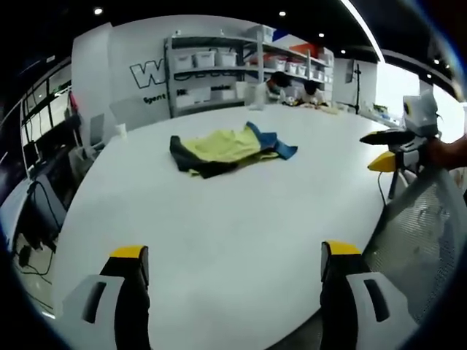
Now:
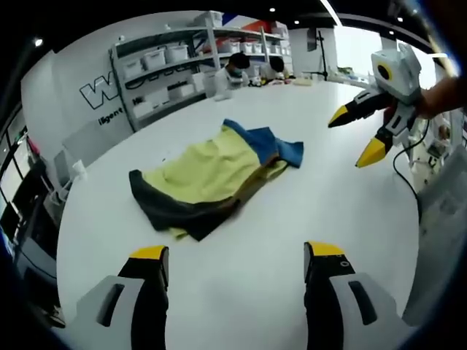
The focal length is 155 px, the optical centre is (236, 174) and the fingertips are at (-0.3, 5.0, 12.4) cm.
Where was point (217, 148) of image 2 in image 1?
[235, 135]
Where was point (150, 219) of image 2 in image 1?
[178, 164]
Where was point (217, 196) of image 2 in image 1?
[225, 159]
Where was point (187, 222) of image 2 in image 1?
[201, 166]
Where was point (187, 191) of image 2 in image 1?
[207, 154]
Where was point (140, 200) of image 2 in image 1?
[175, 152]
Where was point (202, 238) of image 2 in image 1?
[207, 177]
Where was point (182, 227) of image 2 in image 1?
[197, 170]
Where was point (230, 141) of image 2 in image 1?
[247, 136]
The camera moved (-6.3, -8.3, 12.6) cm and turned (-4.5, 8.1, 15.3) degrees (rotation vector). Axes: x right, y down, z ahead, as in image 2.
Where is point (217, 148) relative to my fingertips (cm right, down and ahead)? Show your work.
Match in image 1: (235, 135)
Lens distortion: small
With the camera's turn undone = (235, 135) rotated by (4.5, -8.1, -15.3) degrees = (200, 126)
Disparity in y = 126 - 148 = -22 px
Pixels from centre = 126 - 174 = -48 px
Depth = (focal length * move down - pixels from centre * move ahead) / disparity = (155 * (-8.3) - (-48) * 12.6) / (-22) = (-1286.5 - (-604.8)) / (-22) = -681.7 / (-22) = 31.0 cm
Right of the camera = (x - centre x) * depth / focal length = (217 - 236) * 31.0 / 155 = -3.8 cm
Down from the camera = (y - centre y) * depth / focal length = (148 - 174) * 31.0 / 155 = -5.2 cm
Offset = (right, down, depth) - fingertips = (-3.8, -5.2, 31.0) - (-0.3, 5.0, 12.4) = (-3.5, -10.2, 18.6) cm
Between the fingers? no
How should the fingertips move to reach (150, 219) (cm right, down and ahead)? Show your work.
Match in image 1: (178, 164)
Lens distortion: too large to triangulate
Depth by eye ~ 21.6 cm
Right of the camera ~ -13.9 cm
Down from the camera ~ 7.3 cm
Offset = (right, down, depth) - fingertips = (-13.9, 7.3, 21.6) - (-0.3, 5.0, 12.4) = (-13.6, 2.3, 9.2) cm
Between the fingers? no
